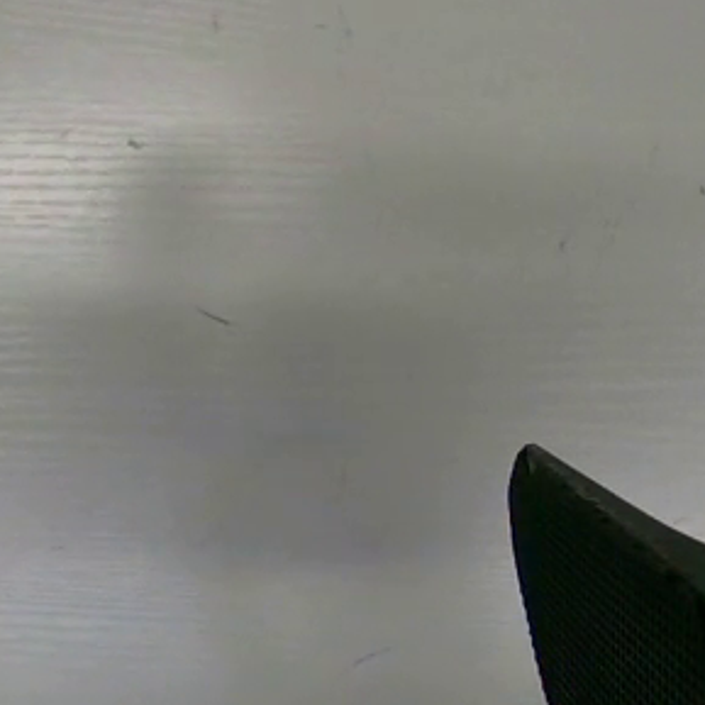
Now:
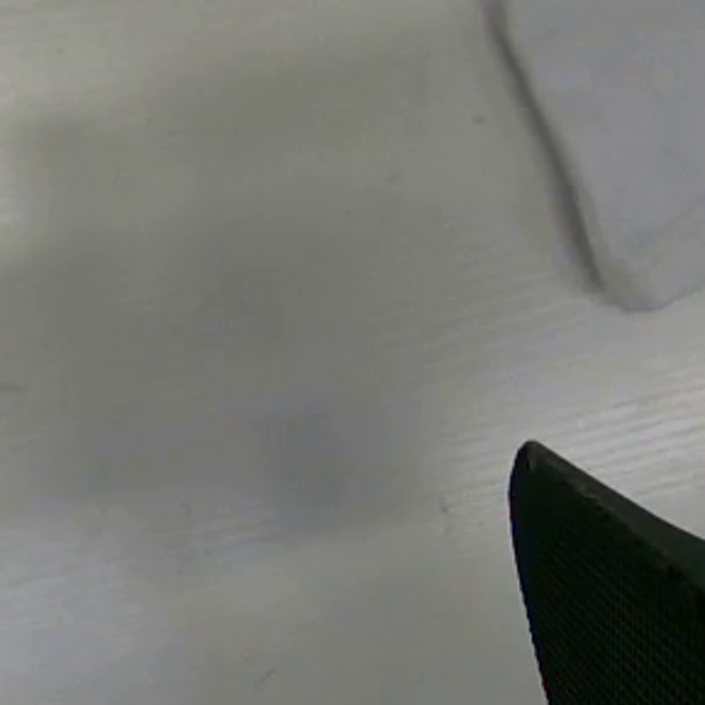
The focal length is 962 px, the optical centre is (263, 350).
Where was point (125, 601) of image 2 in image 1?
[262, 546]
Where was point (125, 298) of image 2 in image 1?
[342, 267]
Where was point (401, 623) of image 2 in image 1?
[506, 642]
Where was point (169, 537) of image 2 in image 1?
[318, 498]
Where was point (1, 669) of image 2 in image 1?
[134, 577]
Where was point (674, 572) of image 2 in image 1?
on the gripper
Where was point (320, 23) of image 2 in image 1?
[582, 65]
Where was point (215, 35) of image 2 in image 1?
[487, 52]
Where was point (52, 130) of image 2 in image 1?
[321, 99]
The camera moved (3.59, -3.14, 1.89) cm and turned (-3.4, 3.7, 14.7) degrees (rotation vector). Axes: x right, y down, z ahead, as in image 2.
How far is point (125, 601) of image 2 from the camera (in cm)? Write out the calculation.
Match in image 1: (262, 546)
Lens distortion: small
Without the rotation = (262, 546) rotated by (3.4, -3.7, -14.7) degrees = (243, 490)
Shift in x = 243 - 125 = 118 px
Pixels from centre = 243 - 263 = -20 px
Depth = (focal length * move right - pixels from centre * move ahead) / shift = (962 * 3.59 - (-20) * 1.89) / 118 = (3453.58 - (-37.8)) / 118 = 3491.38 / 118 = 29.6 cm
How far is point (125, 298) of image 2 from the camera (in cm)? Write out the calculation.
Match in image 1: (342, 267)
Lens distortion: small
Without the rotation = (342, 267) rotated by (3.4, -3.7, -14.7) degrees = (250, 200)
Shift in x = 250 - 125 = 125 px
Pixels from centre = 250 - 263 = -13 px
Depth = (focal length * move right - pixels from centre * move ahead) / shift = (962 * 3.59 - (-13) * 1.89) / 125 = (3453.58 - (-24.57)) / 125 = 3478.15 / 125 = 27.8 cm
